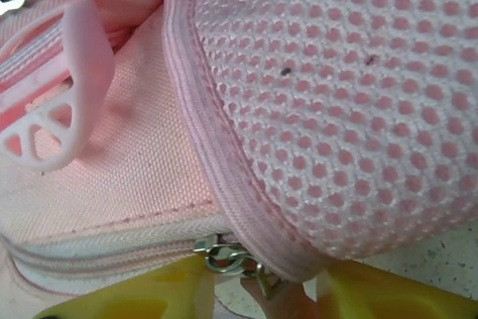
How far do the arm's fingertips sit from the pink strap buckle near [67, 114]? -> Approximately 5.9 centimetres.
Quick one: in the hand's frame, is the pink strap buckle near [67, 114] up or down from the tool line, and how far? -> Up: 3.5 centimetres.
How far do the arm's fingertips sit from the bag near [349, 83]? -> Approximately 4.9 centimetres.
